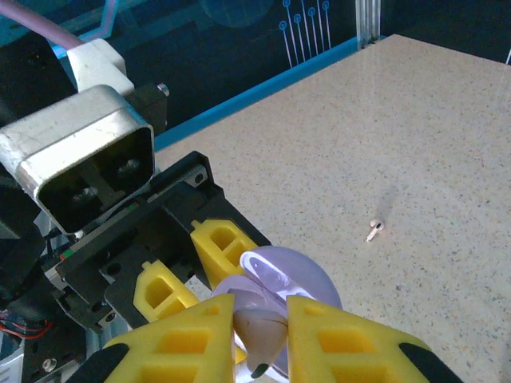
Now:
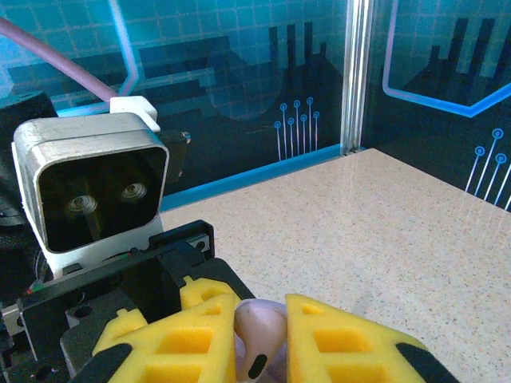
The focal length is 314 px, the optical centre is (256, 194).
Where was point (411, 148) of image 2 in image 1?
[440, 23]
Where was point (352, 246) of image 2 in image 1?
[375, 143]
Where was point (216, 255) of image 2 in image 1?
[236, 174]
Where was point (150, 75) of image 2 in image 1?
out of view
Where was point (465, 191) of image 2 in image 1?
[505, 63]
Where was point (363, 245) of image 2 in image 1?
[387, 141]
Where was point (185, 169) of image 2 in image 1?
[191, 94]
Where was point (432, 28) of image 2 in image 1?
out of view
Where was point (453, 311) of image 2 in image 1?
[486, 193]
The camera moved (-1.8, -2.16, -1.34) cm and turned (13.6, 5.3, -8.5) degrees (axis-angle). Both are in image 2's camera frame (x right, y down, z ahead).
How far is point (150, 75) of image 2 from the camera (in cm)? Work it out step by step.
Same point in image 1: out of view, so can't triangulate
Estimated depth ≈ 58.7 cm
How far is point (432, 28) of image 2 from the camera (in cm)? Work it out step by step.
Same point in image 1: out of view, so can't triangulate
Estimated depth ≈ 57.9 cm
